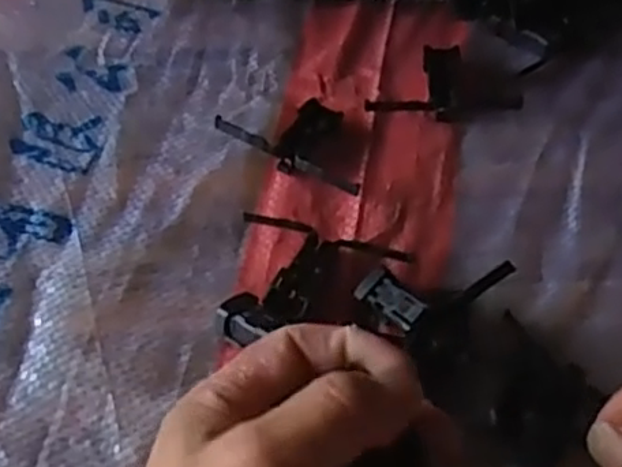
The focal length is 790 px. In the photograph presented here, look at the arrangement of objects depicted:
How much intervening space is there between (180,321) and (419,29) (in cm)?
23.7

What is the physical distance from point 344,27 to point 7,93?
0.20 m

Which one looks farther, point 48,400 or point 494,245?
point 494,245

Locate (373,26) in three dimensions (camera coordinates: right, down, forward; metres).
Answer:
(0.038, -0.125, 0.480)

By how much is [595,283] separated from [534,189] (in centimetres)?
5.9

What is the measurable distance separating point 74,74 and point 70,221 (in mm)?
107

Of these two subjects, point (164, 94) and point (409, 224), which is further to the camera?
point (164, 94)

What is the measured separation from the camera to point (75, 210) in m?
0.39

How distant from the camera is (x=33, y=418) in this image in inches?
12.96

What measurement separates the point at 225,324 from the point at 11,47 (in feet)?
0.77

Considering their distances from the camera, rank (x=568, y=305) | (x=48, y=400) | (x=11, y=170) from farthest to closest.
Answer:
1. (x=11, y=170)
2. (x=568, y=305)
3. (x=48, y=400)

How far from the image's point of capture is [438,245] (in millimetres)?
389

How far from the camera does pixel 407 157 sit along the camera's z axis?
0.42 metres

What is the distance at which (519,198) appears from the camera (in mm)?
405

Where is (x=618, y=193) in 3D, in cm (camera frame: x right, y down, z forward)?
(15.8, -2.1, 40.9)

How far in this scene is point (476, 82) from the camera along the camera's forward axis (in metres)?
0.45

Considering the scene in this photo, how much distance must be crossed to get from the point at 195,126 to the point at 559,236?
0.653ft

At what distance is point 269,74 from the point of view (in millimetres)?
455

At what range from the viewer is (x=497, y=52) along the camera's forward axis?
0.46m

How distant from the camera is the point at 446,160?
418 millimetres

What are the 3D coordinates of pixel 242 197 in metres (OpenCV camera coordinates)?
(-0.035, -0.018, 0.402)

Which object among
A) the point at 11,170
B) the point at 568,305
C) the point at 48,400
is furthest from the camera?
the point at 11,170

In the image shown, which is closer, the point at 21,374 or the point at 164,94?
the point at 21,374
